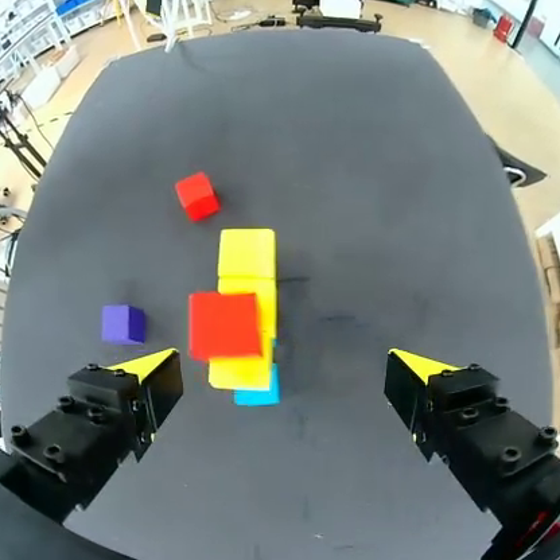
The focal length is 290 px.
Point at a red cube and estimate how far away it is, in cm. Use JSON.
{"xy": [197, 195], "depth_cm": 24.6}
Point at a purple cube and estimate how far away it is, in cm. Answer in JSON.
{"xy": [121, 318], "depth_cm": 20.1}
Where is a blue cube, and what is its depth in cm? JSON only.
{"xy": [245, 397], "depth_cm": 19.1}
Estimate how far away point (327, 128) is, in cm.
31.8
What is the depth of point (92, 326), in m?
0.225
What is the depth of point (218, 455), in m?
0.188
